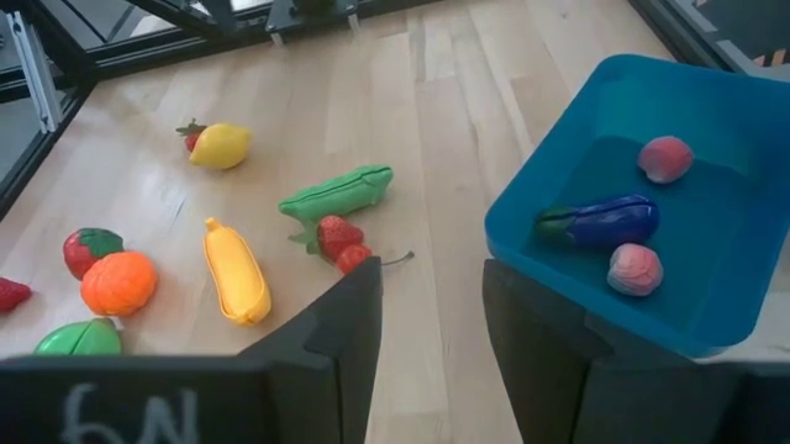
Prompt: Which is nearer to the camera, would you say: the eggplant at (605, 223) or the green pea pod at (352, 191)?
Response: The eggplant

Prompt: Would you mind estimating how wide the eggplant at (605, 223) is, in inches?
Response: 1.2 in

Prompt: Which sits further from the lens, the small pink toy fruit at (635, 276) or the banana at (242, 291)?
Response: The banana

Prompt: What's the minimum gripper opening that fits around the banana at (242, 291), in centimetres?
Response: 3.3 cm

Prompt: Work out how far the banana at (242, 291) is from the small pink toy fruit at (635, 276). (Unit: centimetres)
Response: 25.3 cm

